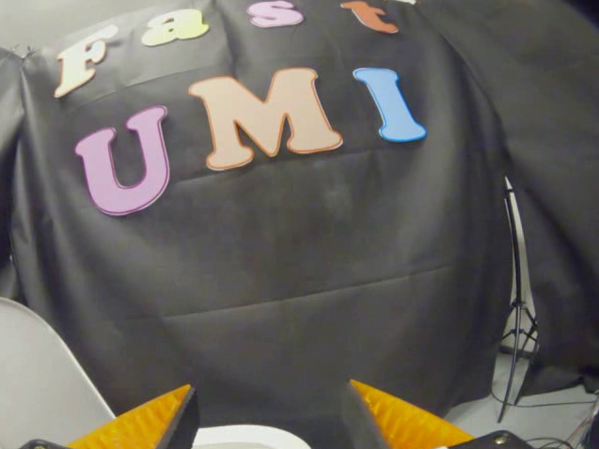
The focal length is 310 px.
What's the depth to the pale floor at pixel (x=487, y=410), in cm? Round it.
around 86 cm
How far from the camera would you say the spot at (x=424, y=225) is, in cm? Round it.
around 84 cm
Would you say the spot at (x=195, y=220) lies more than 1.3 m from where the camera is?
no
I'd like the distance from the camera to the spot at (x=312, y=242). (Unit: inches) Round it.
around 32 in
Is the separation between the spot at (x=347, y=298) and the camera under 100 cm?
yes
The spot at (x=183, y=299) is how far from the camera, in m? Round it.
around 0.76 m
